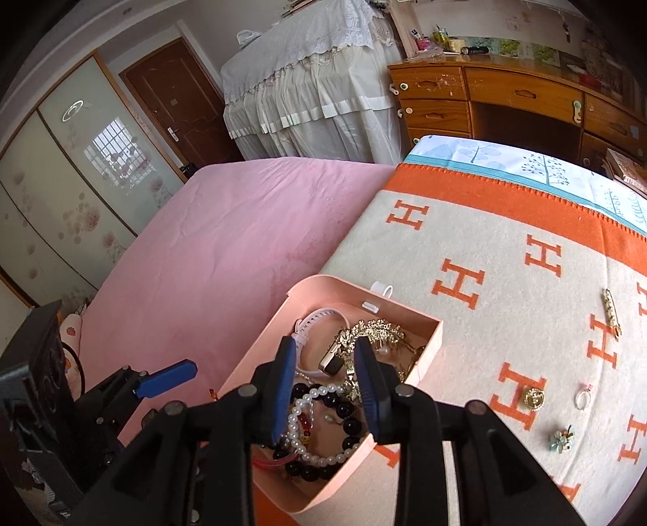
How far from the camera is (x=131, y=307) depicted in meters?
0.78

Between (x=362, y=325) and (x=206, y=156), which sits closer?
(x=362, y=325)

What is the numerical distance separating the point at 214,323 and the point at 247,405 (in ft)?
1.62

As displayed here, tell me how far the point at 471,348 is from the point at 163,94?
3315 millimetres

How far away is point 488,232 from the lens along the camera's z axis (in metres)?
0.23

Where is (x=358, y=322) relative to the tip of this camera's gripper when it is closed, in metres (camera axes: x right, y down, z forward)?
(0.030, 0.003, 0.096)

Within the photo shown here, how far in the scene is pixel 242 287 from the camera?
0.54m

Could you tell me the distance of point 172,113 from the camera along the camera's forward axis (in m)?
1.98

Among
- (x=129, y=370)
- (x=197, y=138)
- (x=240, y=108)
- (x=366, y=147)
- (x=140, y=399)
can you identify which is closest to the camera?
(x=140, y=399)

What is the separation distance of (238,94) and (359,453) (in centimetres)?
214.8

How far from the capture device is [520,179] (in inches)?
9.72

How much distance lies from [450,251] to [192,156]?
3.10 meters

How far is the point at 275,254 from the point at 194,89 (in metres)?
3.01

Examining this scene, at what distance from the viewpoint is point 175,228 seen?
1.01 m

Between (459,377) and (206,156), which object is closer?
(459,377)

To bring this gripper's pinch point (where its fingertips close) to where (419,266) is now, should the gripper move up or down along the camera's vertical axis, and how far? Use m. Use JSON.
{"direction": "up", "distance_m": 0.049}

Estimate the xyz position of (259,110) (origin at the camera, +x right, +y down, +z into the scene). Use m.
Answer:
(-0.439, -1.136, 1.350)

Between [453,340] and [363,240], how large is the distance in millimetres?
158

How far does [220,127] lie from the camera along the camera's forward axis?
2.47 metres

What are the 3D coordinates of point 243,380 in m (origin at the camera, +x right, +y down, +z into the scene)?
(-0.075, 0.094, 0.208)

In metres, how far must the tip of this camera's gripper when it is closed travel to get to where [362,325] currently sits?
0.08

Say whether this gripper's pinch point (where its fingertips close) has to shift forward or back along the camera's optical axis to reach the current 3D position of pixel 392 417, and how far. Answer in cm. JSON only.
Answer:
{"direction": "back", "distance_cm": 5.9}

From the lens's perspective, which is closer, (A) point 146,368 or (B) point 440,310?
(B) point 440,310

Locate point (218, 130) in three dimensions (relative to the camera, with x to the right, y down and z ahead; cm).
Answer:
(-130.8, -184.0, 246.8)

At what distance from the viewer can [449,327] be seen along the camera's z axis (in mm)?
193

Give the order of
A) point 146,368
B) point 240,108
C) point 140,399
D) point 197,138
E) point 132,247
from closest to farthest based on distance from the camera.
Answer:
1. point 140,399
2. point 146,368
3. point 132,247
4. point 240,108
5. point 197,138

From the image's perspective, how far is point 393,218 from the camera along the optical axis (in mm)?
294
